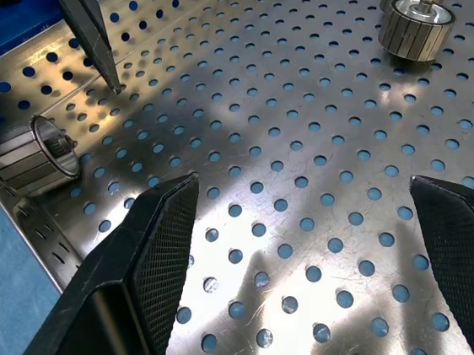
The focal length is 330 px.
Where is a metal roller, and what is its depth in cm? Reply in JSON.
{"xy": [417, 26], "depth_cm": 16.6}
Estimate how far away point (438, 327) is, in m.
0.117
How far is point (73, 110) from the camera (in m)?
0.198
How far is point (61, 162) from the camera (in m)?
0.155
